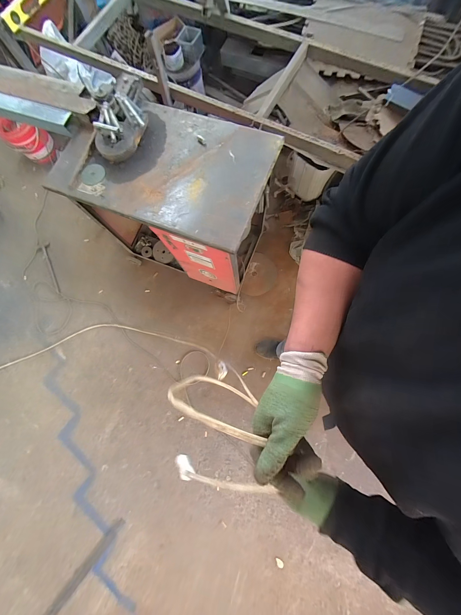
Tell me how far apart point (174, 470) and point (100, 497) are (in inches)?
14.85

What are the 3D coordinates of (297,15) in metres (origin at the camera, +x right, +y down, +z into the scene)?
(0.345, -1.506, 1.244)

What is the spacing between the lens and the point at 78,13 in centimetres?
139.1

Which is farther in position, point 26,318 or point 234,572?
point 26,318

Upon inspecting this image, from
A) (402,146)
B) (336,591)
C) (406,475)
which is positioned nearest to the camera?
(402,146)

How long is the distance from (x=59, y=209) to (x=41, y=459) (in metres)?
1.47

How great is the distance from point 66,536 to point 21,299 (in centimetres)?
128.3

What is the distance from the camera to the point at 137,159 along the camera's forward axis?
0.86 meters

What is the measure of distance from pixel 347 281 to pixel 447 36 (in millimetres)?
1815

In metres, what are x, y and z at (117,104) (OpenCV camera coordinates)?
(-0.395, -0.708, 0.842)

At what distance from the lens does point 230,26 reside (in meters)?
1.10

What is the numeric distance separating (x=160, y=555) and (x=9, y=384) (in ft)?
3.94

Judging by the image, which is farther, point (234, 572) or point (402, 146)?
point (234, 572)

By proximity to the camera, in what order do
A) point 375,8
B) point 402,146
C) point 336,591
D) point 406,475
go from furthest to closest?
1. point 375,8
2. point 336,591
3. point 406,475
4. point 402,146

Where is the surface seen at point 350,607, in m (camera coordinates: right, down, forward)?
(0.525, 1.317, 1.058)

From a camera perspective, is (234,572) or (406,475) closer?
(406,475)

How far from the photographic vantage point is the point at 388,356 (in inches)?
9.81

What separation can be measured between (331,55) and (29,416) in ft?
7.67

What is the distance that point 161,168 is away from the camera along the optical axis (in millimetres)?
858

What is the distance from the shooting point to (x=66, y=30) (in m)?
1.43

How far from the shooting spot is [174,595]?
43.96 inches

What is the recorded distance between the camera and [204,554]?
1.16 meters

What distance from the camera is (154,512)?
47.53 inches
